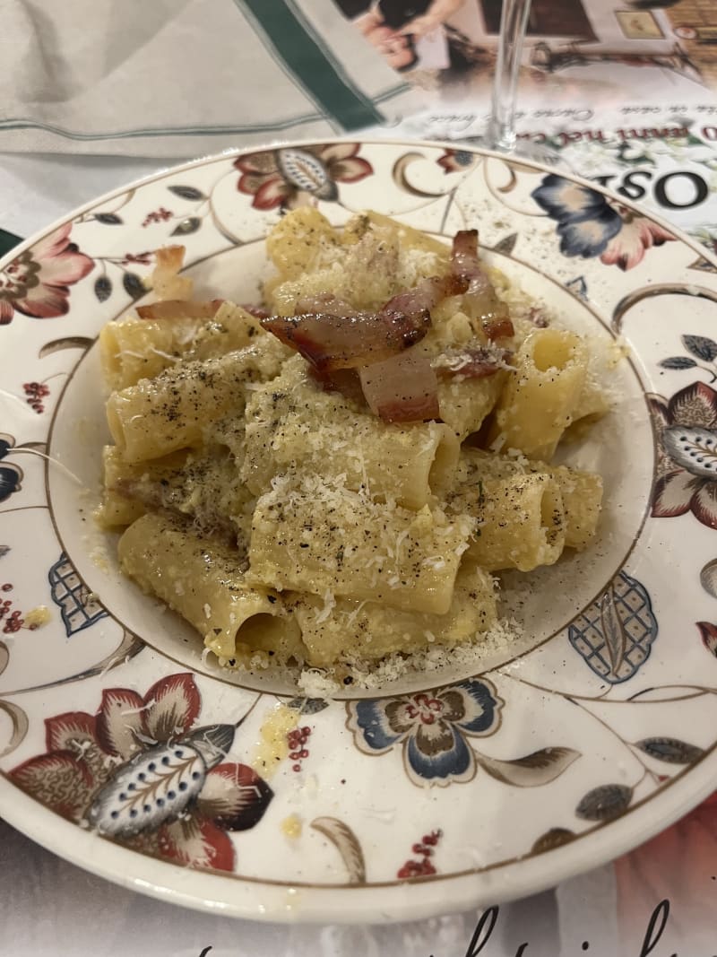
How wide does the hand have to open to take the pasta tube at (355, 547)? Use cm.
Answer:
2.6 cm
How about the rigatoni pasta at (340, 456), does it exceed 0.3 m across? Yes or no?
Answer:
No
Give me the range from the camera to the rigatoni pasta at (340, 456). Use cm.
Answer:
26.3 cm
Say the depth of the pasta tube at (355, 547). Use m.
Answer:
0.255 m
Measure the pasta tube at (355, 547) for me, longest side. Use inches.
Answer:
2.1 in
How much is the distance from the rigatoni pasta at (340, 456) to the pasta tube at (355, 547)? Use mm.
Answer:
25 mm
